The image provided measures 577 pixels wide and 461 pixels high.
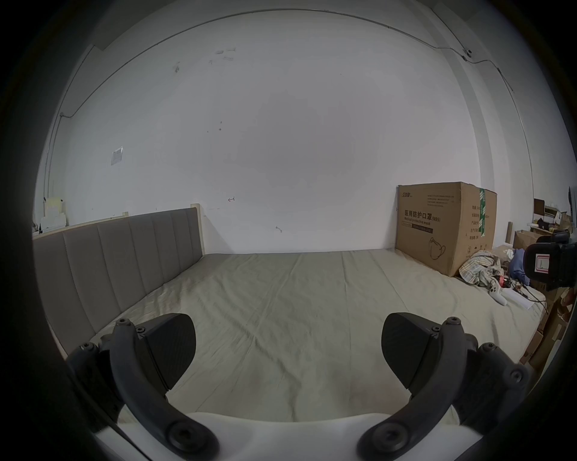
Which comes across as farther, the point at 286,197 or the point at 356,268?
the point at 286,197

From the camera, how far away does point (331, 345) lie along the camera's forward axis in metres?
0.365

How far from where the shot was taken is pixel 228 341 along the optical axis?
377 mm

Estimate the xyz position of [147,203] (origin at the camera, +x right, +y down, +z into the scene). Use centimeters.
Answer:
(-121.5, -23.7, 112.4)

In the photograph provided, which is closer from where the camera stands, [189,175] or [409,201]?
[409,201]

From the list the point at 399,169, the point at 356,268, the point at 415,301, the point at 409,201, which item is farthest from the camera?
the point at 399,169

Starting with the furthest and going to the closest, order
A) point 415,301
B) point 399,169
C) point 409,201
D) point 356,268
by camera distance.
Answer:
point 399,169
point 409,201
point 356,268
point 415,301

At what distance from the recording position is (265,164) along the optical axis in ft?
3.578

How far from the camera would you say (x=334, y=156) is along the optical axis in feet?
3.525

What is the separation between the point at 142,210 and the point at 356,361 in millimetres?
1741

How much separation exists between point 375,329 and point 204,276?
78.4 cm

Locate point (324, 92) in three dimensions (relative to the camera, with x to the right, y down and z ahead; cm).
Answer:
(26.0, -102.7, 97.5)

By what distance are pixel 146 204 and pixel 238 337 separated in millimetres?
1407

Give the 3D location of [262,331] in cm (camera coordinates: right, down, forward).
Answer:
(-7.6, 28.6, 42.8)

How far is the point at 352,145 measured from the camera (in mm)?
1054

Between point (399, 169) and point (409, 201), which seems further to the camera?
point (399, 169)

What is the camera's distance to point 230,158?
42.61 inches

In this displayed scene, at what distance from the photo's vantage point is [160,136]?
1.026 metres

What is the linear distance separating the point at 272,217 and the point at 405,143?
120.4cm

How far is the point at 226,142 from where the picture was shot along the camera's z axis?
1.059m

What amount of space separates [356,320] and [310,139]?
3.572 ft

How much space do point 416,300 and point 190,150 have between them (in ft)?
5.280

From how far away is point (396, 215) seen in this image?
1.151 m
